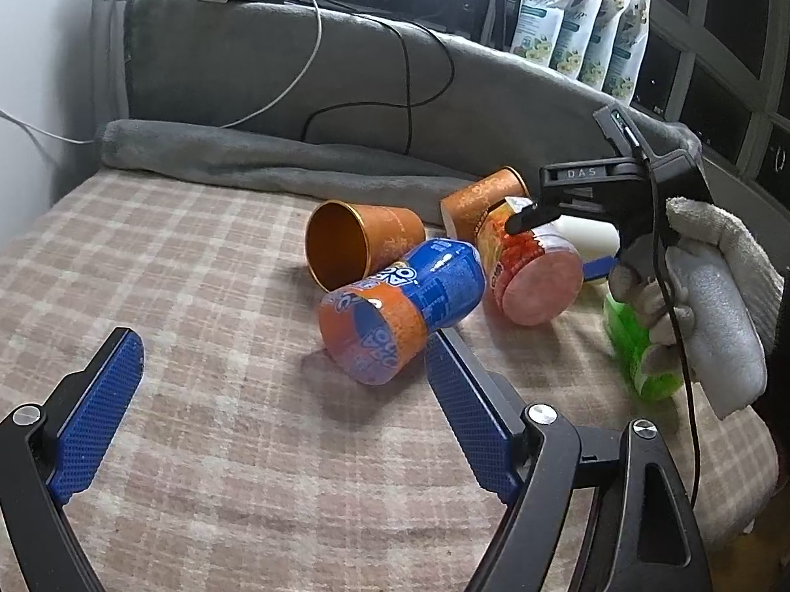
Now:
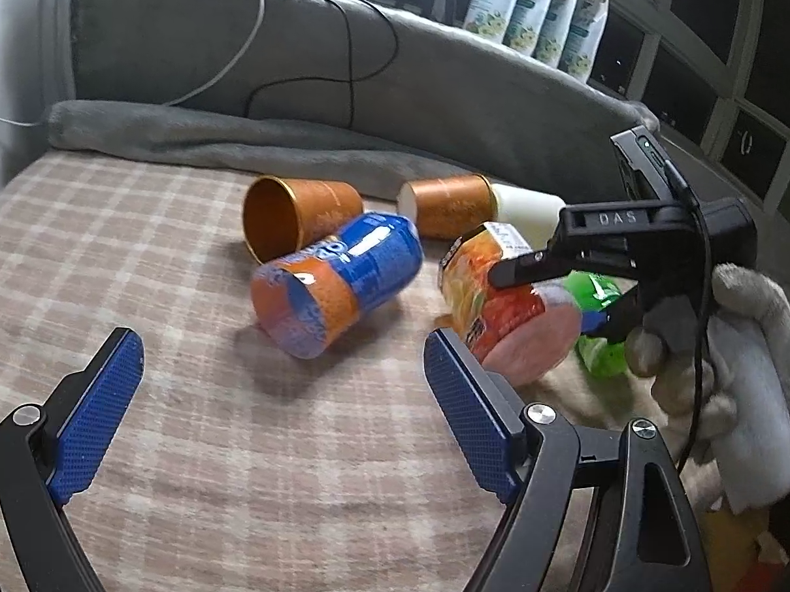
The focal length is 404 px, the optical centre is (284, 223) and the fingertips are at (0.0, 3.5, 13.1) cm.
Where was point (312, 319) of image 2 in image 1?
[378, 345]
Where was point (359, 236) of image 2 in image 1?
[426, 262]
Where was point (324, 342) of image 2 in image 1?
[393, 368]
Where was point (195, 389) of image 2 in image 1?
[262, 415]
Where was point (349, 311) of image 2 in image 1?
[419, 337]
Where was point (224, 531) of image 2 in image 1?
[290, 558]
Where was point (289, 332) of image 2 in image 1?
[355, 359]
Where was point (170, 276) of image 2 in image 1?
[233, 300]
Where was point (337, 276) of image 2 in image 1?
[408, 302]
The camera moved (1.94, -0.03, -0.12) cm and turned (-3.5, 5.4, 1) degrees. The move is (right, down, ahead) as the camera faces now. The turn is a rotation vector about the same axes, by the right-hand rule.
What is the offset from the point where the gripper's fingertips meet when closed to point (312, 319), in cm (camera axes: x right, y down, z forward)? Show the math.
Match in image 1: (378, 345)
Lens distortion: too large to triangulate
Estimated depth ~ 21.1 cm
Right of the camera = (x - centre x) * depth / focal length = (312 - 284) * 21.1 / 404 = 1.5 cm
Down from the camera = (y - centre y) * depth / focal length = (319 - 223) * 21.1 / 404 = 5.0 cm
Offset = (right, down, depth) - fingertips = (1.5, 5.0, 21.1) - (0.0, 3.5, 13.1) = (1.5, 1.5, 8.0) cm
Would closing now pinch that exact spot? no
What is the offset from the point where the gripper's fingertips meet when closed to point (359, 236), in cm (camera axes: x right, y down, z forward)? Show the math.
Match in image 1: (426, 262)
Lens distortion: too large to triangulate
Estimated depth ~ 25.0 cm
Right of the camera = (x - centre x) * depth / focal length = (359 - 284) * 25.0 / 404 = 4.6 cm
Down from the camera = (y - centre y) * depth / focal length = (236 - 223) * 25.0 / 404 = 0.8 cm
Offset = (right, down, depth) - fingertips = (4.6, 0.8, 25.0) - (0.0, 3.5, 13.1) = (4.6, -2.7, 11.9) cm
Would closing now pinch that exact spot? no
